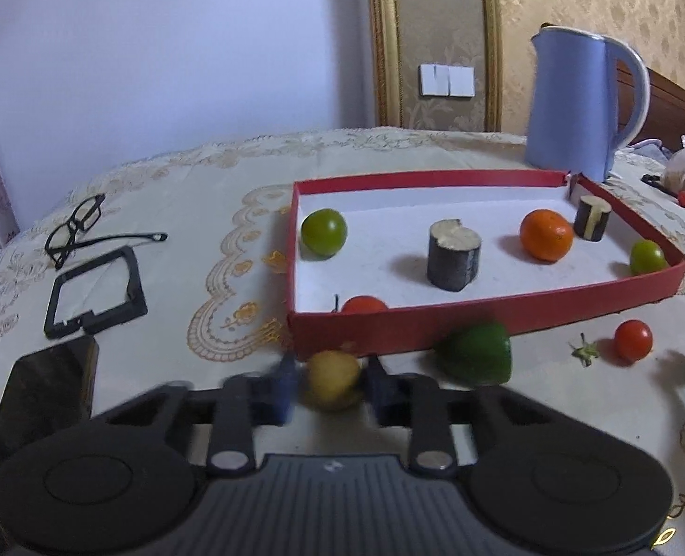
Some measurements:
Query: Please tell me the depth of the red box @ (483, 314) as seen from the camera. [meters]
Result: The red box @ (483, 314) sits about 0.165 meters away.
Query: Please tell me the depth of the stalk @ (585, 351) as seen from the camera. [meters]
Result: The stalk @ (585, 351) sits about 0.167 meters away.
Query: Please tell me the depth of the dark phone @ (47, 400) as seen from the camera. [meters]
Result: The dark phone @ (47, 400) sits about 0.138 meters away.
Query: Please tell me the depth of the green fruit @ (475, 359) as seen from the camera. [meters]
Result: The green fruit @ (475, 359) sits about 0.151 meters away.
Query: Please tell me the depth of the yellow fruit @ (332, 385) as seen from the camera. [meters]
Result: The yellow fruit @ (332, 385) sits about 0.141 meters away.
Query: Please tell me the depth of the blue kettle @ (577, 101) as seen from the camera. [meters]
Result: The blue kettle @ (577, 101) sits about 0.364 meters away.
